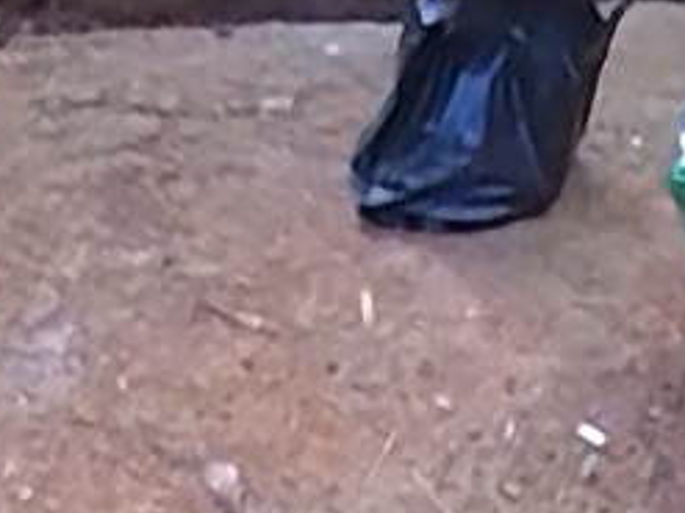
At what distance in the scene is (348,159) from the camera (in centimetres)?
162.2

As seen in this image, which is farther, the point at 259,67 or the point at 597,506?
the point at 259,67

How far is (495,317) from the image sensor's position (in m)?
1.391

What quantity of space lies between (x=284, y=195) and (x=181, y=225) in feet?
0.338

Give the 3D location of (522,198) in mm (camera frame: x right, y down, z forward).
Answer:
(172, -56, 1574)

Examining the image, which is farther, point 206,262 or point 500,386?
point 206,262

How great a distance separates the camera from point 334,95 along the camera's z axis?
176.7 centimetres

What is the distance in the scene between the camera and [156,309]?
141.6 cm

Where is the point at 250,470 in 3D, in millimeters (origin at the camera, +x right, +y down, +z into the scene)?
(-68, 159, 1229)

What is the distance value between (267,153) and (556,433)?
20.63 inches

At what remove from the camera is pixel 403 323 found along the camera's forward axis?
1.387 m

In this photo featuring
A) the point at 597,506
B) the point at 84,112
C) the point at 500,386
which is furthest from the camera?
the point at 84,112

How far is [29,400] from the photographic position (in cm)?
130.9

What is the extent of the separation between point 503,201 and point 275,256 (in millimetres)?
212

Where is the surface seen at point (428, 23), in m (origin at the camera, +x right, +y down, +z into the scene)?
(0.081, -0.220, 1.564)

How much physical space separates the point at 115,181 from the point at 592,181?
1.532 feet

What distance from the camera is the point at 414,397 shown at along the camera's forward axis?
130.1 cm

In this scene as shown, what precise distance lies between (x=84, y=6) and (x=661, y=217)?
113.7 centimetres

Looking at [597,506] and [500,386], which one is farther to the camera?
[500,386]

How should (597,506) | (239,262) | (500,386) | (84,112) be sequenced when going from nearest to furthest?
(597,506)
(500,386)
(239,262)
(84,112)

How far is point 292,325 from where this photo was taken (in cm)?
139.4

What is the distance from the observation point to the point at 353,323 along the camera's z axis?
4.541 feet

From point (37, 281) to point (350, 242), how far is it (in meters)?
0.277
